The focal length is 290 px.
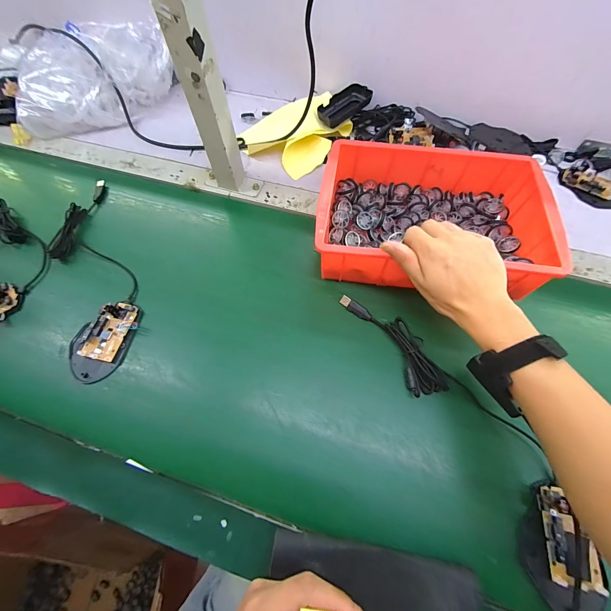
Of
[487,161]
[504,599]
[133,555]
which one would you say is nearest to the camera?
[504,599]

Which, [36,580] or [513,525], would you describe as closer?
[513,525]

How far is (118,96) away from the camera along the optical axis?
549 mm

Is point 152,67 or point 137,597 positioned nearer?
point 152,67

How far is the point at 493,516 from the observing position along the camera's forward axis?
0.294 meters

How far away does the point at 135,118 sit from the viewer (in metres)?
0.570

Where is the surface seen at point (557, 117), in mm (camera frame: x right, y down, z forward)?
(440, -327, 498)

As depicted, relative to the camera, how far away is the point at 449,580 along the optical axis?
25.6 centimetres

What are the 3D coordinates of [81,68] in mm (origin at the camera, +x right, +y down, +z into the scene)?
(-414, -438, 528)

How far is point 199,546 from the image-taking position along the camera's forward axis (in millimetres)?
285

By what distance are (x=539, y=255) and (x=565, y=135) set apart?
0.338m

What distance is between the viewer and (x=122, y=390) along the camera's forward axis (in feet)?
1.165

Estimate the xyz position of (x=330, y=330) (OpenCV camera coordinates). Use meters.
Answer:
(0.034, 0.034, 0.390)

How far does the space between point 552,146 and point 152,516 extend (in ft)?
2.703

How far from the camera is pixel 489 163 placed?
419 mm

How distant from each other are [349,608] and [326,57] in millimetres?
747

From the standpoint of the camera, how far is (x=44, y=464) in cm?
32.5

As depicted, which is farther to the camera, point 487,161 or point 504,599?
point 487,161

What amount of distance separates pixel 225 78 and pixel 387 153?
0.419m

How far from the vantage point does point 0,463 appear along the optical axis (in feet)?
1.072

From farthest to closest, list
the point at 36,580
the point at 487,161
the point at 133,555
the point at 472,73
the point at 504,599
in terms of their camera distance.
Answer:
the point at 36,580, the point at 133,555, the point at 472,73, the point at 487,161, the point at 504,599

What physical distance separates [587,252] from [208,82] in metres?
0.584

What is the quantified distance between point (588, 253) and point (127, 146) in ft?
2.627
